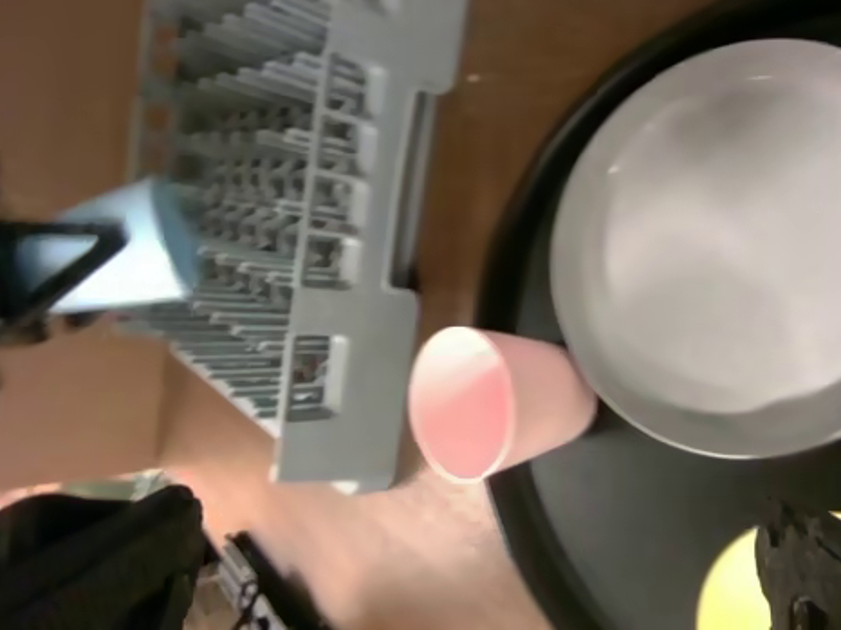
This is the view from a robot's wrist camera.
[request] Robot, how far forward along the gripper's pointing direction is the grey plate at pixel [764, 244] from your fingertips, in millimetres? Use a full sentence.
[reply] The forward offset of the grey plate at pixel [764, 244] from the gripper's fingertips along the gripper's axis is 187mm.
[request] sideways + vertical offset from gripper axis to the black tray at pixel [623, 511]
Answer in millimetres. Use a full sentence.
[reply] In the gripper frame, pointing the fingers straight at the black tray at pixel [623, 511] calls for a shift of 79mm right and 166mm down.
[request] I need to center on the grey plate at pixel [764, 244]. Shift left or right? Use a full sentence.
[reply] Horizontally, the grey plate at pixel [764, 244] is offset from the gripper to the right.
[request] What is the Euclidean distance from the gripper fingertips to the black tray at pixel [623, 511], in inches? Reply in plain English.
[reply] Straight-line range from the fingertips to the black tray at pixel [623, 511]: 10.0in.
